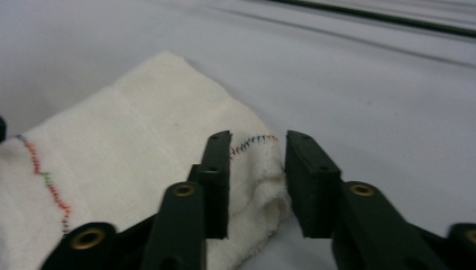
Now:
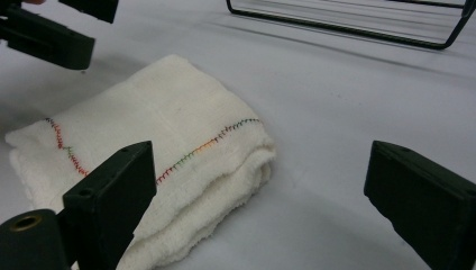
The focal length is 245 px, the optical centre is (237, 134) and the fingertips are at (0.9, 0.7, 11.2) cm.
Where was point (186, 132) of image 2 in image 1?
[186, 156]
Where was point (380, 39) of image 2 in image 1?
[417, 28]
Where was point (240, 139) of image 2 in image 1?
[248, 164]
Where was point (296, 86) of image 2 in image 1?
[316, 89]
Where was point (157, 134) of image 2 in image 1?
[151, 159]
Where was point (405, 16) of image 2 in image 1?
out of view
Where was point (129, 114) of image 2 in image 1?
[117, 130]
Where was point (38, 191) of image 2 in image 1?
[11, 232]
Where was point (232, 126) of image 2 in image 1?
[240, 147]
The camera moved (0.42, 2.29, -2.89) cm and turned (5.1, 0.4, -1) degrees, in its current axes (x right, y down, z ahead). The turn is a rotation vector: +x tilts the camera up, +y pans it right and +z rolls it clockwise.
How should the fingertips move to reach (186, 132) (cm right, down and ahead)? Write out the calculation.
Match in image 1: (186, 156)
Lens distortion: small
With the camera's turn undone = (186, 156) rotated by (-5.1, -0.4, 1) degrees = (183, 177)
Shift in y = 177 - 132 = 45 px
Pixels from centre = 177 - 134 = 43 px
Depth = (focal length * move down - pixels from centre * move ahead) / shift = (245 * 2.29 - 43 * (-2.89)) / 45 = (561.05 - (-124.27)) / 45 = 685.32 / 45 = 15.2 cm
Right of the camera = (x - centre x) * depth / focal length = (186 - 237) * 15.2 / 245 = -3.2 cm
Down from the camera = (y - centre y) * depth / focal length = (132 - 134) * 15.2 / 245 = -0.1 cm
Offset = (right, down, depth) - fingertips = (-3.2, -0.1, 15.2) - (0.9, 0.7, 11.2) = (-4.1, -0.8, 4.0) cm
Would closing now pinch that exact spot? no
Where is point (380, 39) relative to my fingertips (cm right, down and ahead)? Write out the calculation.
Match in image 1: (417, 28)
Lens distortion: small
With the camera's turn undone = (417, 28) rotated by (-5.1, -0.4, 1) degrees = (410, 56)
Shift in x = 410 - 380 = 30 px
Pixels from centre = 410 - 237 = 173 px
Depth = (focal length * move right - pixels from centre * move ahead) / shift = (245 * 0.42 - 173 * (-2.89)) / 30 = (102.9 - (-499.97)) / 30 = 602.87 / 30 = 20.1 cm
Right of the camera = (x - centre x) * depth / focal length = (380 - 237) * 20.1 / 245 = 11.7 cm
Down from the camera = (y - centre y) * depth / focal length = (39 - 134) * 20.1 / 245 = -7.8 cm
Offset = (right, down, depth) - fingertips = (11.7, -7.8, 20.1) - (0.9, 0.7, 11.2) = (10.8, -8.5, 8.9) cm
Would closing now pinch that exact spot? no
